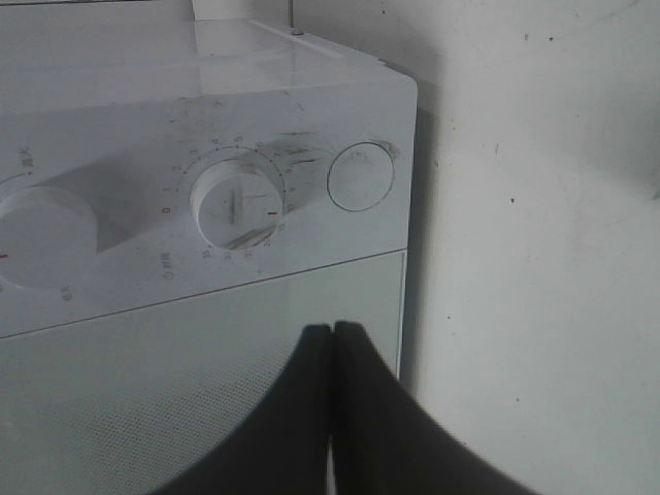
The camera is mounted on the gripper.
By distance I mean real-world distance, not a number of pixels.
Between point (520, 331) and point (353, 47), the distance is 21.8cm.
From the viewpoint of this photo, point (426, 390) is 32.6cm away.
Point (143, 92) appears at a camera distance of 21.4cm.
